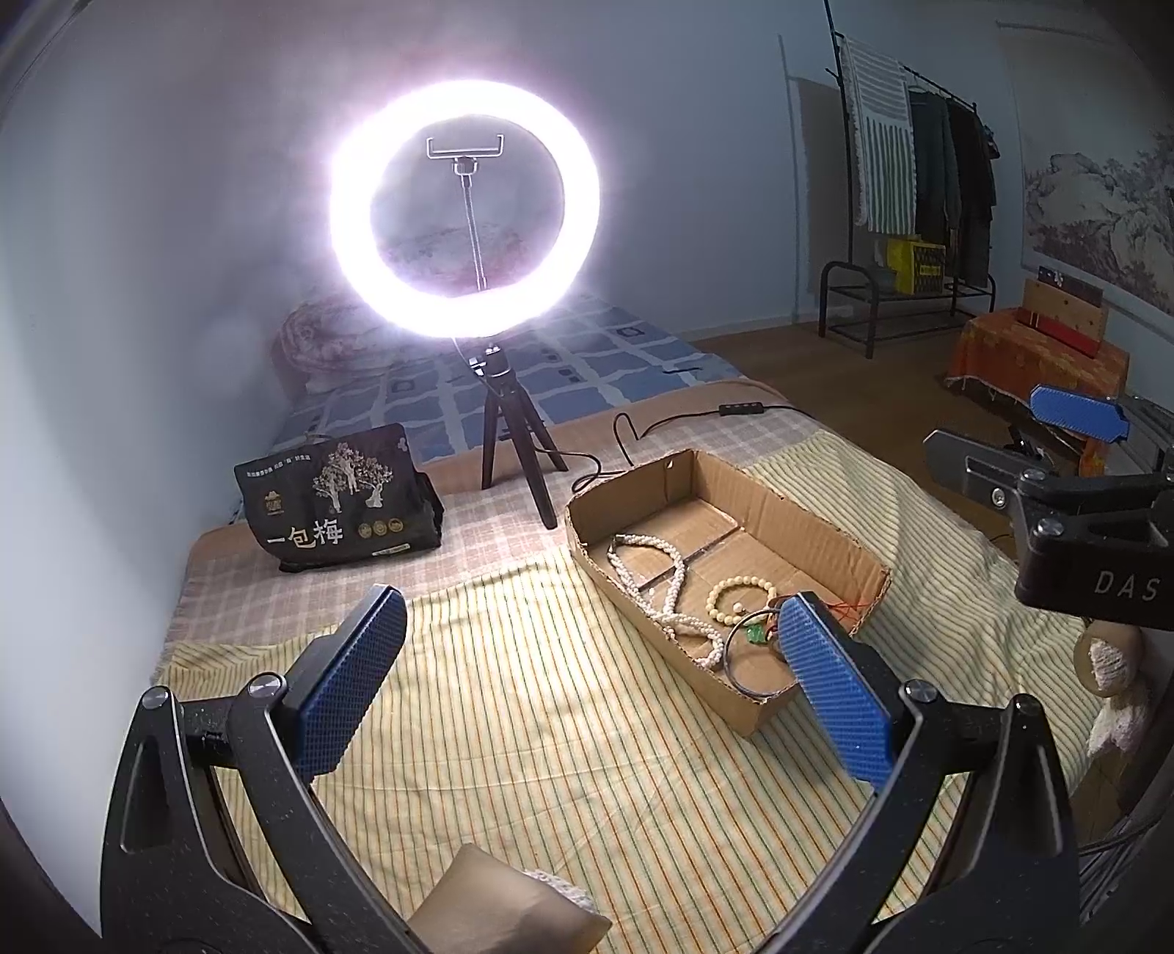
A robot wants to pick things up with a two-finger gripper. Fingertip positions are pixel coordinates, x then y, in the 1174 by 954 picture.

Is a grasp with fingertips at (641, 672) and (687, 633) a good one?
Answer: Yes

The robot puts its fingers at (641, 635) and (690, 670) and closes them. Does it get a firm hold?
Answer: No

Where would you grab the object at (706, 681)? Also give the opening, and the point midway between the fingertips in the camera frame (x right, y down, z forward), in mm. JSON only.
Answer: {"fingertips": [[655, 672], [683, 641]], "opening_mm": 34, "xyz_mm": [59, 140, 302]}

